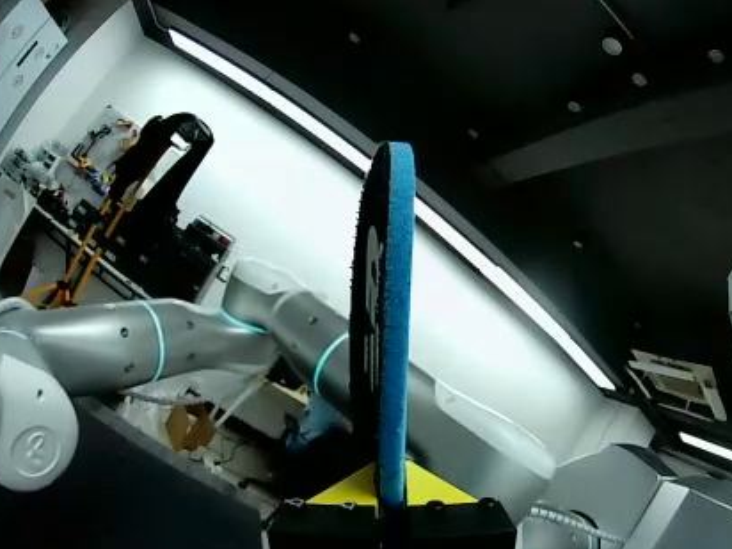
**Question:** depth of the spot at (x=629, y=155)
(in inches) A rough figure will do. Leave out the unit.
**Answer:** 79

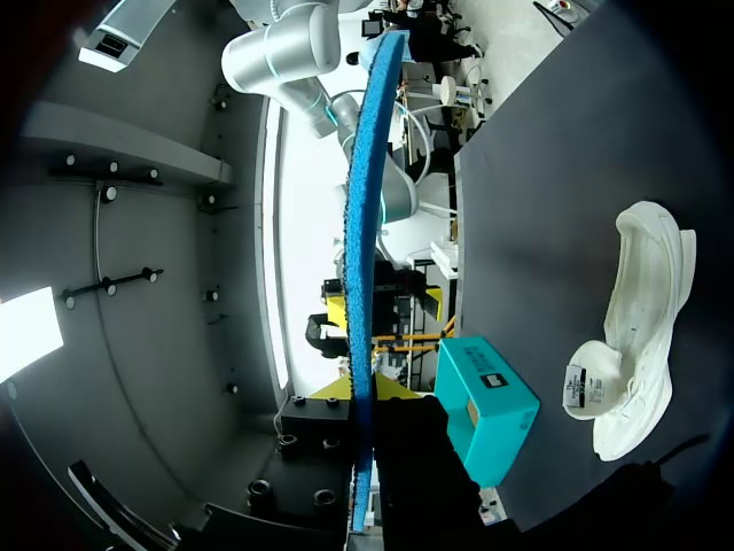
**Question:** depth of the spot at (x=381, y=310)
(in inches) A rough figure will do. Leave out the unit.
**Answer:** 13

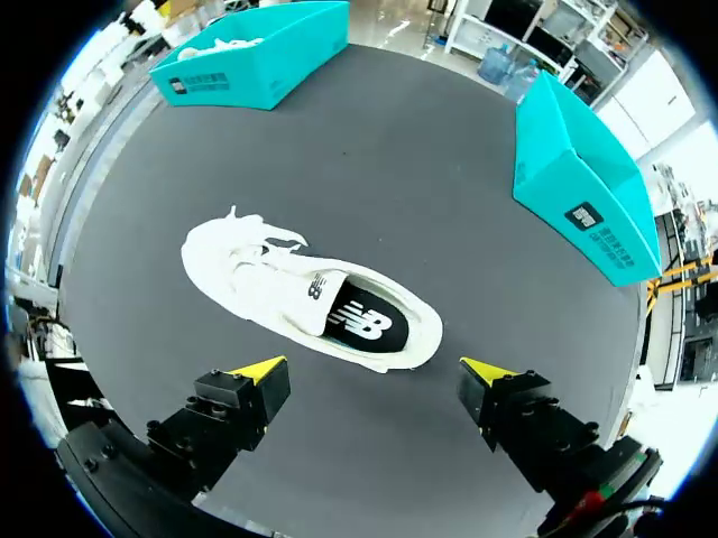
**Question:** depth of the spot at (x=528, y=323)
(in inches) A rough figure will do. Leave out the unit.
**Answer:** 11

